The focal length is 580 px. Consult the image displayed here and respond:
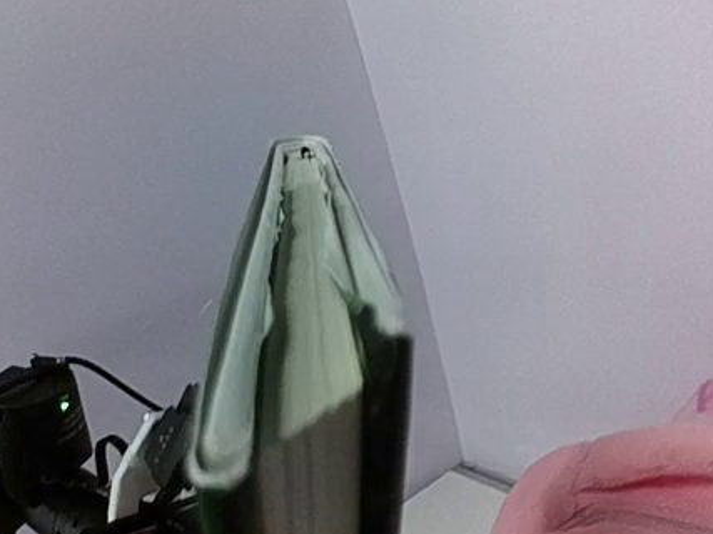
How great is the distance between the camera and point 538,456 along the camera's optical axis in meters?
0.89

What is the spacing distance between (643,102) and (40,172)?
72.5cm

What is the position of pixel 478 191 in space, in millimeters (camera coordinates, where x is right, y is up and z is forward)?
(178, 111, 826)

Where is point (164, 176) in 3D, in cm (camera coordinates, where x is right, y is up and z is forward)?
(-26.0, 12.5, 74.5)

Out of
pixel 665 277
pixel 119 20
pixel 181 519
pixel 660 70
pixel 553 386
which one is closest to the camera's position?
pixel 181 519

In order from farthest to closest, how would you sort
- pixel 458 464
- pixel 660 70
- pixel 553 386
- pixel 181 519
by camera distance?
pixel 458 464 > pixel 553 386 > pixel 660 70 > pixel 181 519

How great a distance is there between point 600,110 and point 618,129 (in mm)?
31

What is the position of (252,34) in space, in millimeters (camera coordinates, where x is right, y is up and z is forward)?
(-154, 352, 811)

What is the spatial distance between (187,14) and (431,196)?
469 mm

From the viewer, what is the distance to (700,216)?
1.815 feet

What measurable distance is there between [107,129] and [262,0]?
318 millimetres

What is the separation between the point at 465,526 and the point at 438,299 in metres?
0.38

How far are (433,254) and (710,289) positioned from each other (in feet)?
1.56

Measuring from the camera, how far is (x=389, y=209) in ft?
3.16

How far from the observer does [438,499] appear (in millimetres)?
938

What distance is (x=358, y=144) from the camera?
3.037 ft

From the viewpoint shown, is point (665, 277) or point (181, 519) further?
point (665, 277)

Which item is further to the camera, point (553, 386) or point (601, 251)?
point (553, 386)

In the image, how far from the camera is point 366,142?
934 mm

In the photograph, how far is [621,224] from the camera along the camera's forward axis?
0.65 m

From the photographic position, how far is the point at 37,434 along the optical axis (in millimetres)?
283

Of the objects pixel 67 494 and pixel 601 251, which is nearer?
pixel 67 494

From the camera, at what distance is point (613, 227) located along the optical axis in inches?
25.78
